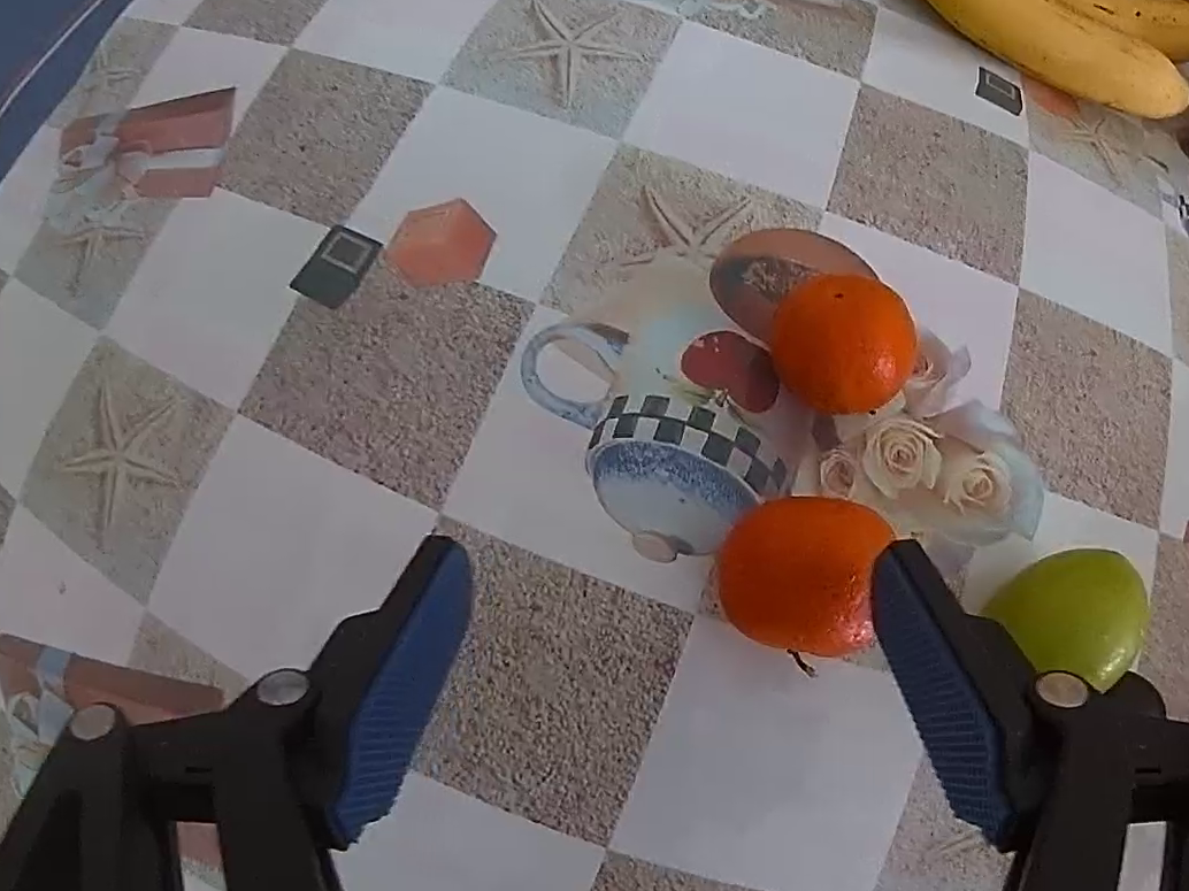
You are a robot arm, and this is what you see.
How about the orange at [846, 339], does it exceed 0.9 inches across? yes
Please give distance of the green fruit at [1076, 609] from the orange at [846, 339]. 3.4 inches
